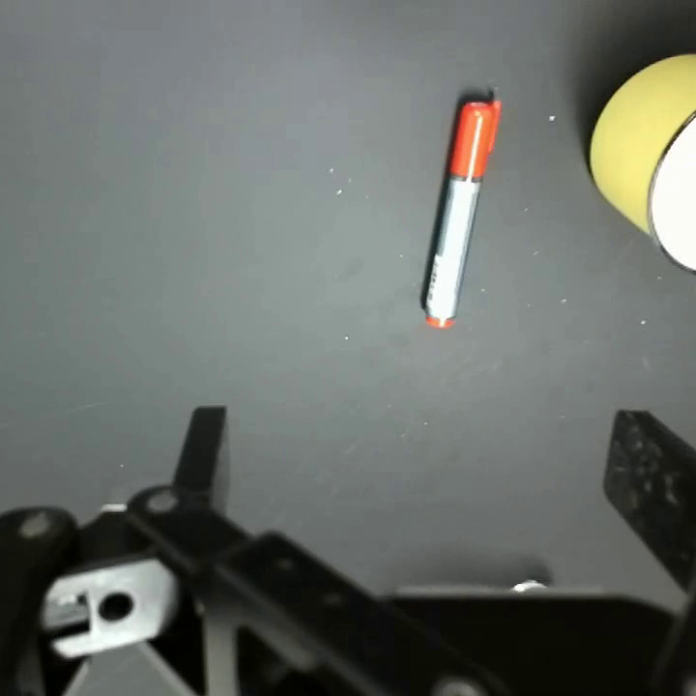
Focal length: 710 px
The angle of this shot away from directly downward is 31°.
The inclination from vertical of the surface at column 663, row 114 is 5°.
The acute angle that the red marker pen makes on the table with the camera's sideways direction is 82°.
